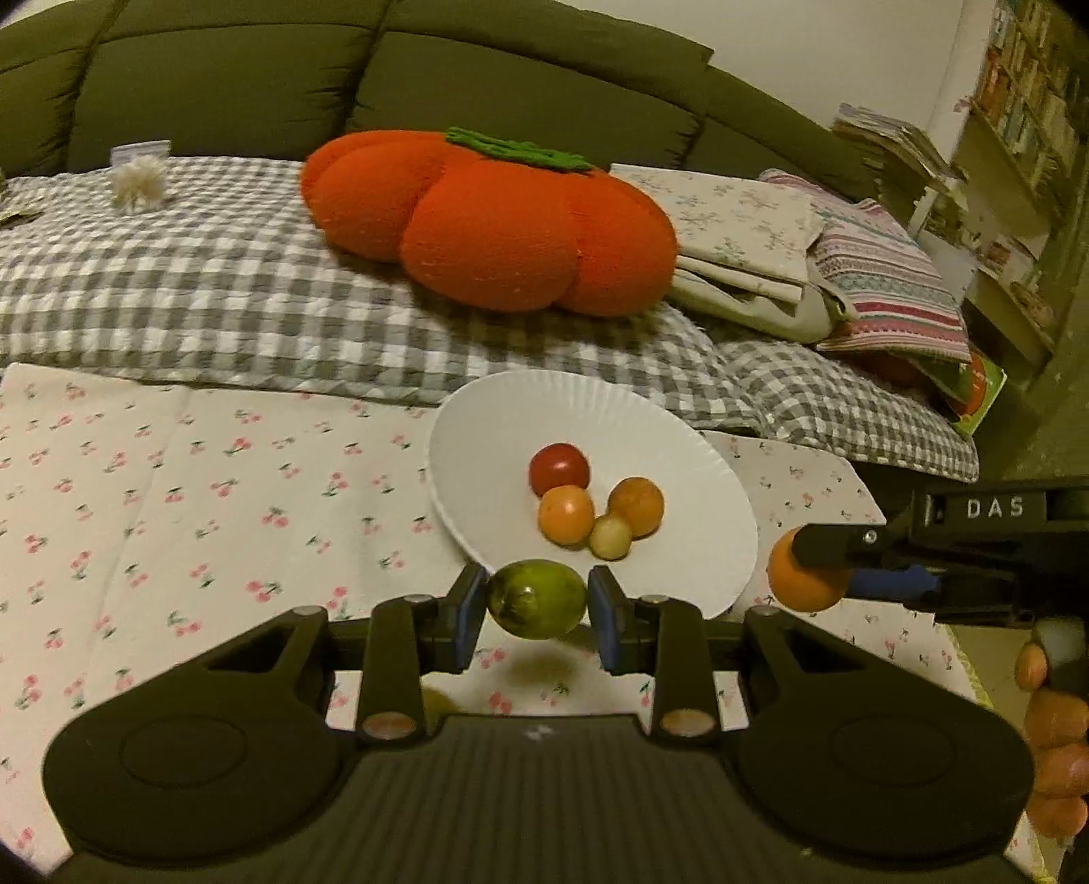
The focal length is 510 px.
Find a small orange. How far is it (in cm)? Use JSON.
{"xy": [565, 514], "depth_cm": 28.2}
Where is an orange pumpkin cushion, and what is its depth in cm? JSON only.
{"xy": [497, 234], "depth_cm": 32.1}
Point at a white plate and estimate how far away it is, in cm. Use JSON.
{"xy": [497, 421], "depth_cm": 32.8}
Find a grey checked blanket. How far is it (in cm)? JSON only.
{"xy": [221, 287], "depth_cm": 30.4}
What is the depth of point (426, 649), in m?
0.099
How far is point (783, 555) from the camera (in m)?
0.180
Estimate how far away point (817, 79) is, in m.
0.880
